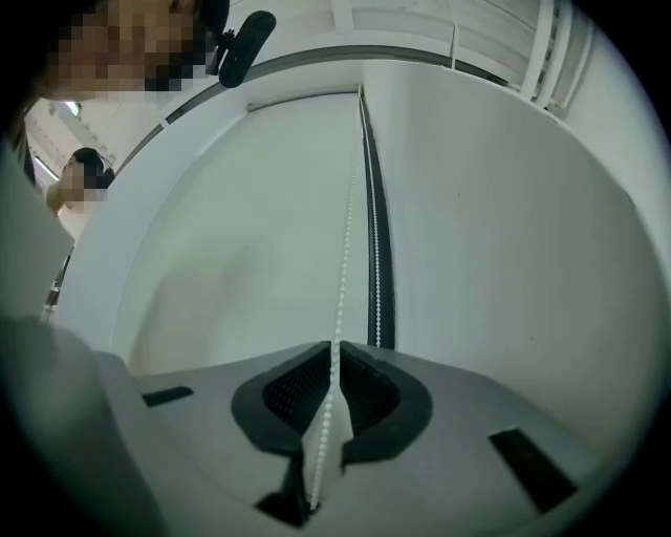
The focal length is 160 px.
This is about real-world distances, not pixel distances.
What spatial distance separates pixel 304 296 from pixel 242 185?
32.6 cm

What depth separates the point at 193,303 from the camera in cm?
22.2

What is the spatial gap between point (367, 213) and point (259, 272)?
0.203 metres

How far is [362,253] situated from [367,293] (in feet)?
0.199

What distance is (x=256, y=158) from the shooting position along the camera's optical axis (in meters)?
0.379

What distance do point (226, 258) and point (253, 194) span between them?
15.8cm

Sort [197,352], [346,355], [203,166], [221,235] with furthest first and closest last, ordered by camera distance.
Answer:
[203,166], [221,235], [197,352], [346,355]

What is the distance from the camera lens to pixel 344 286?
0.215 metres

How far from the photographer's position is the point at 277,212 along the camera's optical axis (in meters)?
0.281

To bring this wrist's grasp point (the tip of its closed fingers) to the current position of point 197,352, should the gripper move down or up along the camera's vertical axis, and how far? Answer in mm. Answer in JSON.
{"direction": "down", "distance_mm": 87}

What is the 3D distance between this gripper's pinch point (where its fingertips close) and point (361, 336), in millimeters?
98

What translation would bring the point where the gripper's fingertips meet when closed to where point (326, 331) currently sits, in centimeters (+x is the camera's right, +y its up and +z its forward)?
(-0.5, -3.1, 8.9)

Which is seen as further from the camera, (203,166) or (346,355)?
(203,166)

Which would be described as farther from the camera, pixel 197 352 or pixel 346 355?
pixel 197 352

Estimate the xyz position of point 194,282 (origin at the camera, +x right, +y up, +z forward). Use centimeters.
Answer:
(-26.5, -3.0, 23.8)

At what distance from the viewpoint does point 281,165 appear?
1.134ft

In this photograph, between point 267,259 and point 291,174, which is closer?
point 267,259

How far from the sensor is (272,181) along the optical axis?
321 millimetres

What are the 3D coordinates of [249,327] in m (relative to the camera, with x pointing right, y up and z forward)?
(-0.125, -0.088, 0.203)

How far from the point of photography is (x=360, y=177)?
30.0 centimetres

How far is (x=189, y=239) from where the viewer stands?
282mm

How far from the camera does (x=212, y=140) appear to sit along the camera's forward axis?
52.9 cm

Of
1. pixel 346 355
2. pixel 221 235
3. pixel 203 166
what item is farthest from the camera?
pixel 203 166

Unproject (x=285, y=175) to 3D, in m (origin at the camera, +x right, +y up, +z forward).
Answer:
(-0.115, 0.209, 0.325)

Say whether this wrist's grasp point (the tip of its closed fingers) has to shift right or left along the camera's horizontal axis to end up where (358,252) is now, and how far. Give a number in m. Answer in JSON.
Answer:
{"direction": "right", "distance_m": 0.040}

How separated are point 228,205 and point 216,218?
0.134ft

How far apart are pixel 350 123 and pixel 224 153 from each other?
0.463 meters
